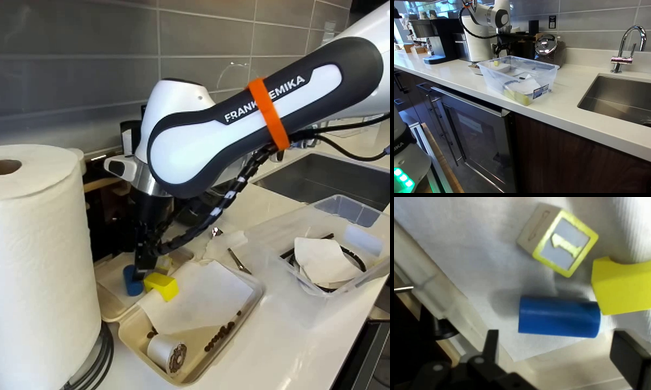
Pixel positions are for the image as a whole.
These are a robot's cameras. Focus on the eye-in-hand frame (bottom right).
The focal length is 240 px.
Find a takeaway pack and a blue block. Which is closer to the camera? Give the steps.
Takeaway pack: pixel (576, 369), depth ≈ 25.0 cm
Blue block: pixel (559, 317), depth ≈ 18.2 cm
Compare the depths: 18.2 < 25.0
Closer to the camera: blue block
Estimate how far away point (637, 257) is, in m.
0.14
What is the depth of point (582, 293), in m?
0.20
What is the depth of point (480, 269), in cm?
18.2
